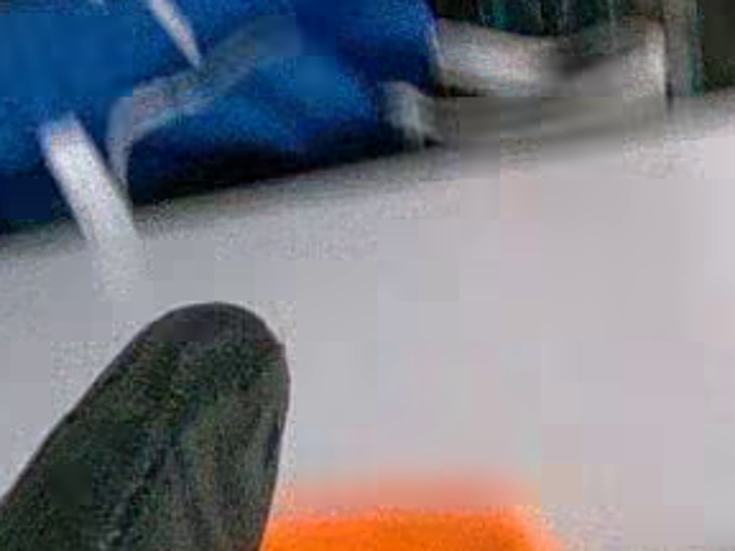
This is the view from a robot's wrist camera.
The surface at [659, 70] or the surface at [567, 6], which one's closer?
the surface at [659, 70]
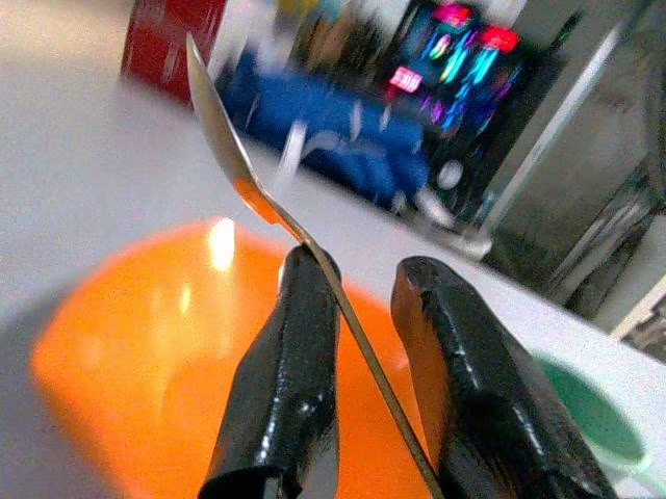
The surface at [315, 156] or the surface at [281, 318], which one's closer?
the surface at [281, 318]
